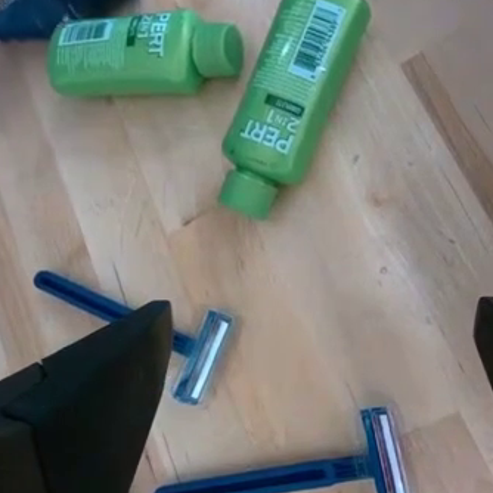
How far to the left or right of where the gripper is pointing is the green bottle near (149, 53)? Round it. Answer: Left by 7 cm
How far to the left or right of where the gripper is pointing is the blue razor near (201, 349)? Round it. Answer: Left by 5 cm
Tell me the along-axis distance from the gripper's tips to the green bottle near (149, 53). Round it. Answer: 14 cm
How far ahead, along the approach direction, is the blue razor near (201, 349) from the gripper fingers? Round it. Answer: 8 cm
